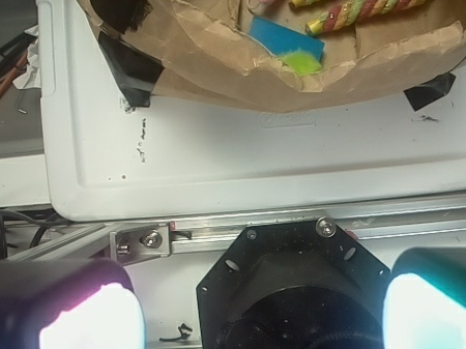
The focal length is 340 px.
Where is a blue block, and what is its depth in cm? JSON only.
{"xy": [280, 40], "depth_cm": 27.5}
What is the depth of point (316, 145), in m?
0.284
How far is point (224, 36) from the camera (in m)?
0.160
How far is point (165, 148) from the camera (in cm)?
29.1
